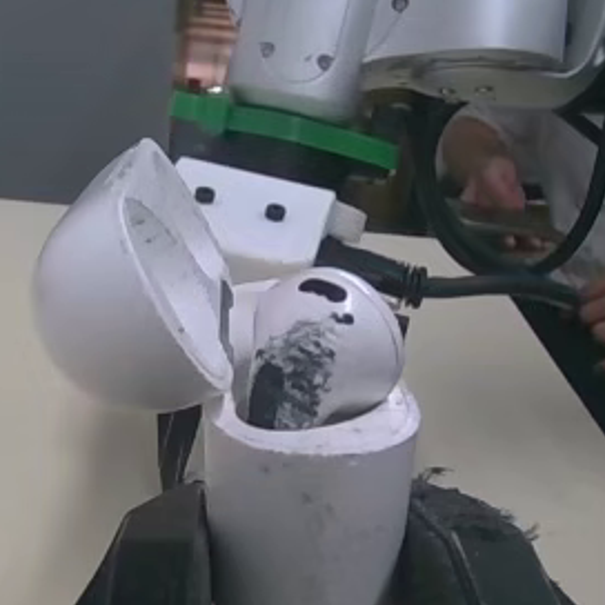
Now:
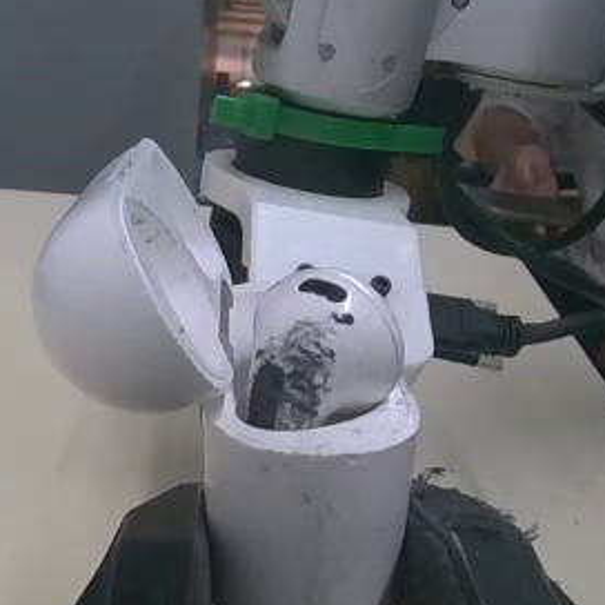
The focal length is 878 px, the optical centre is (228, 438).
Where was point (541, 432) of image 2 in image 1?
[514, 444]
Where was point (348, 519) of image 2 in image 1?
moved
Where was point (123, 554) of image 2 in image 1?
on the gripper
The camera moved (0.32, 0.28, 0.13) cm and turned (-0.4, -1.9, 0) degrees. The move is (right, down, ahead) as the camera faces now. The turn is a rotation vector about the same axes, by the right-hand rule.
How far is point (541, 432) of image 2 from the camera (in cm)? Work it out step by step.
Match in image 1: (514, 444)
Lens distortion: small
With the camera's turn undone = (514, 444) rotated by (0.4, 1.9, 0) degrees = (547, 438)
Disparity in x = 547 − 541 = 6 px, too small to triangulate
Estimated depth ≈ 38.8 cm
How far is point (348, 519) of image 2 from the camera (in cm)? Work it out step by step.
Match in image 1: it moved, so can't triangulate
Estimated depth ≈ 7.7 cm
